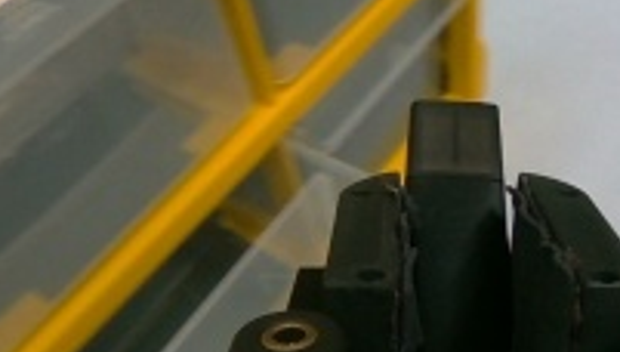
Query: Is it point (x=467, y=273) or point (x=470, y=60) that's farther from the camera? Answer in a sentence.
Result: Given point (x=467, y=273) and point (x=470, y=60), the farther one from the lens is point (x=470, y=60).
Query: Work out how far point (x=470, y=60) is from point (x=538, y=13). Answer in a sentence.
Result: In the real scene, point (x=470, y=60) and point (x=538, y=13) are separated by 4.7 inches, point to point.
Query: What's the range from the camera to point (x=513, y=322)? Answer in a sentence.
Result: Looking through the camera, point (x=513, y=322) is about 3.5 inches away.
Query: What distance is there between point (x=433, y=183) and point (x=467, y=273)? Answer in a sentence.
Result: The 3D distance between point (x=433, y=183) and point (x=467, y=273) comes to 0.5 inches.
Query: Camera distance of point (x=578, y=137)? Answer in a sentence.
Result: From the lens, point (x=578, y=137) is about 13.8 inches away.
Query: which is deeper point (x=343, y=319) or point (x=538, y=13)
Answer in a sentence.
Result: Comparing point (x=343, y=319) with point (x=538, y=13), the object at greater depth is point (x=538, y=13).
Query: If I'm looking through this camera, how far away is point (x=433, y=183)? Answer in a sentence.
Result: The camera sees point (x=433, y=183) at a depth of 3.6 inches.
